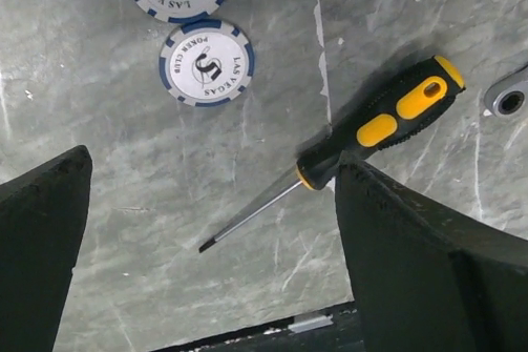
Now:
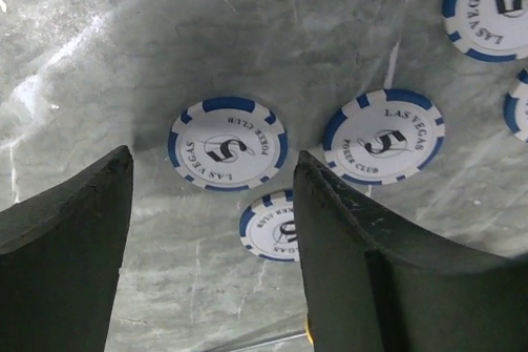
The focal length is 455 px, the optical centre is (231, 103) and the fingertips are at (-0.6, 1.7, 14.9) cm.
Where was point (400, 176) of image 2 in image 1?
out of view
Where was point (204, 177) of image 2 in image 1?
[164, 8]
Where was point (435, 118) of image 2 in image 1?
out of view
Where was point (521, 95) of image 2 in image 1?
out of view
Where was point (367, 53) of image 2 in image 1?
out of view
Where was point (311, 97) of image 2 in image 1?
out of view
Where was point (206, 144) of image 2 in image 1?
out of view
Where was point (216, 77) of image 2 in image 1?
out of view
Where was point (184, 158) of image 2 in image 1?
out of view
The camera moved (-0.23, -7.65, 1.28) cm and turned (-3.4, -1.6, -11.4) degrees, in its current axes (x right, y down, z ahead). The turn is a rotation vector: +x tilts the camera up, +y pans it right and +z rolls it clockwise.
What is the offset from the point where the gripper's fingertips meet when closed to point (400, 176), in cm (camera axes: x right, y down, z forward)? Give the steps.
Match in image 1: out of view, so can't triangulate
Estimated depth: about 16.1 cm
Right of the camera = (x - centre x) * depth / focal length = (400 - 231) * 16.1 / 455 = 6.0 cm
Down from the camera = (y - centre y) * depth / focal length = (176 - 103) * 16.1 / 455 = 2.6 cm
From the fingertips = (right, down, depth) - fingertips = (6.0, 2.6, 16.1) - (-0.6, 1.7, 14.9) = (6.6, 0.9, 1.2) cm
Would closing now pinch that exact spot? no
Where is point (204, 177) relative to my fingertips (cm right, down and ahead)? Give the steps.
Match in image 1: (164, 8)
Lens distortion: small
With the camera's turn undone = (164, 8) rotated by (3.4, 1.6, 11.4) degrees = (199, -30)
Shift in y = -30 - 177 = -207 px
Pixels from centre = -30 - 103 = -133 px
Depth = (focal length * move down - pixels from centre * move ahead) / shift = (455 * (-7.65) - (-133) * 1.28) / (-207) = (-3480.75 - (-170.24)) / (-207) = -3310.51 / (-207) = 16.0 cm
Right of the camera = (x - centre x) * depth / focal length = (204 - 231) * 16.0 / 455 = -0.9 cm
Down from the camera = (y - centre y) * depth / focal length = (177 - 103) * 16.0 / 455 = 2.6 cm
From the fingertips = (right, down, depth) - fingertips = (-0.9, 2.6, 16.0) - (-0.6, 1.7, 14.9) = (-0.3, 0.9, 1.1) cm
Would closing now pinch that exact spot? maybe
